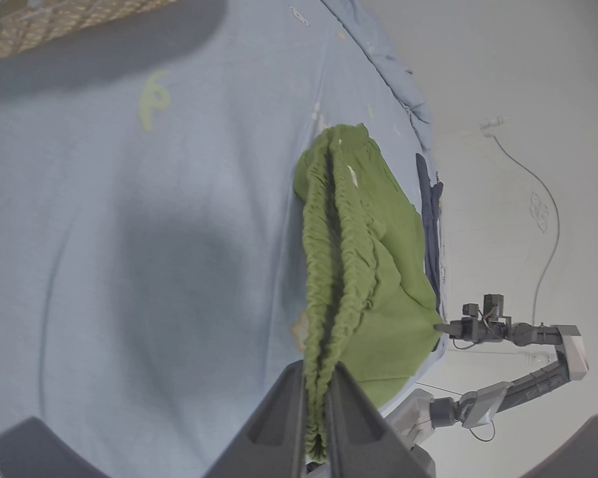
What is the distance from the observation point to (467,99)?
1071mm

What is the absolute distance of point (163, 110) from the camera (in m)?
0.11

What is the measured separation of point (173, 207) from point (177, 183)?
17 millimetres

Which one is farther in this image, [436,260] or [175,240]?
[436,260]

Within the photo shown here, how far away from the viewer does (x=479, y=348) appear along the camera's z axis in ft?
2.02

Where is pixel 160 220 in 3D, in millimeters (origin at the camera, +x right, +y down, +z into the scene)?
(-82, -12, 108)

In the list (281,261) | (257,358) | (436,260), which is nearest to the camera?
(257,358)

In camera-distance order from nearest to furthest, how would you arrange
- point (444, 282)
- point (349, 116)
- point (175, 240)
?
1. point (175, 240)
2. point (349, 116)
3. point (444, 282)

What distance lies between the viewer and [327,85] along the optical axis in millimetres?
271

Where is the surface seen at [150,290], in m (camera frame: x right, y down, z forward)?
(-0.084, 0.027, 0.097)

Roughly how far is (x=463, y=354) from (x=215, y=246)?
3.565ft

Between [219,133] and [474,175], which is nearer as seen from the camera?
[219,133]

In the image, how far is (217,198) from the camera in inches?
5.39

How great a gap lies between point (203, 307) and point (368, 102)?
48.8 centimetres

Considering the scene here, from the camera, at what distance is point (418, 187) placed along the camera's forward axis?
24.54 inches

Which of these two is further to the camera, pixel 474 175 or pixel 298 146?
pixel 474 175

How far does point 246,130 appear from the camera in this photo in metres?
0.16

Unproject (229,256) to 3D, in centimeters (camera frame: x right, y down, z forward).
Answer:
(-4.8, 1.2, 13.7)

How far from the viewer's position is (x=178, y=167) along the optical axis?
119 mm

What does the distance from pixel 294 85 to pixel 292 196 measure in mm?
144

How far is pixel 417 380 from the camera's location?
45.0 centimetres

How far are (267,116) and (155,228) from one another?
0.14 m

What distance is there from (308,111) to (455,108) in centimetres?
167.1
